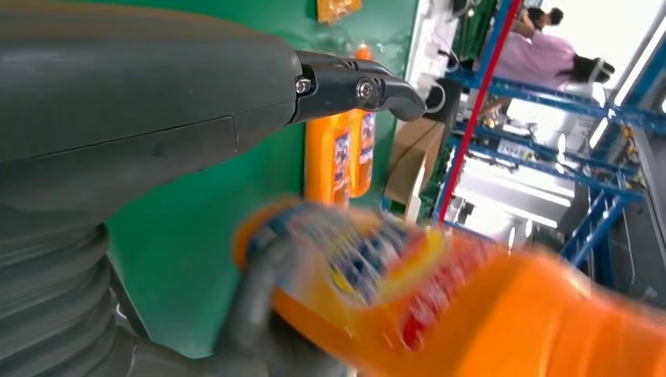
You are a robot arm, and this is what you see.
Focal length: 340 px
The depth of the spot at pixel (122, 220) is 309 mm.
